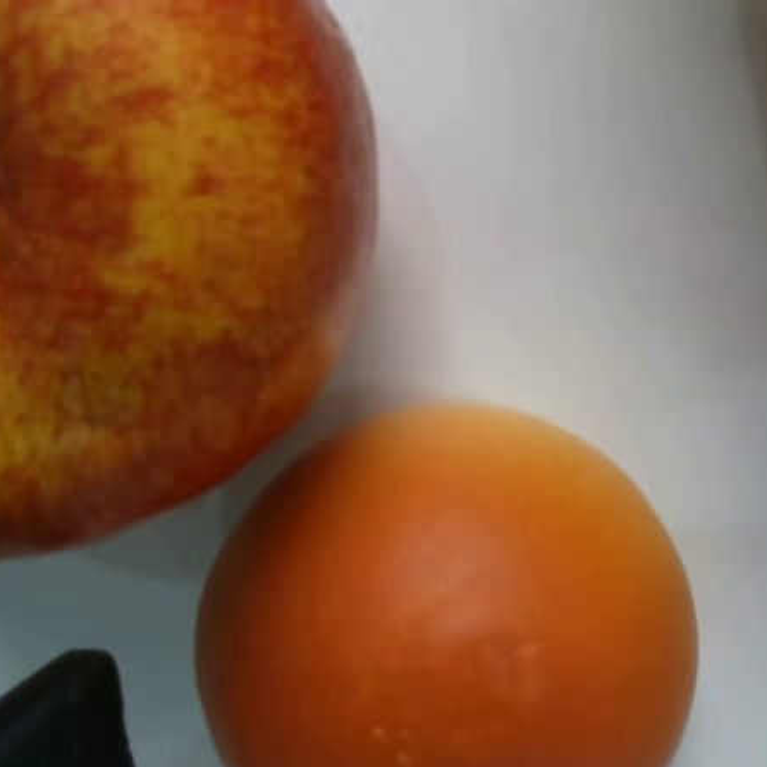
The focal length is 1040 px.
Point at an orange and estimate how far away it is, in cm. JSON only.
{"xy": [449, 619], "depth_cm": 11.8}
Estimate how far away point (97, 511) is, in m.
0.10
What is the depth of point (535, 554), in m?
0.12
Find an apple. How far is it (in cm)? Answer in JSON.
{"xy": [159, 198], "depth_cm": 8.9}
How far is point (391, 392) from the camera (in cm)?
16.4
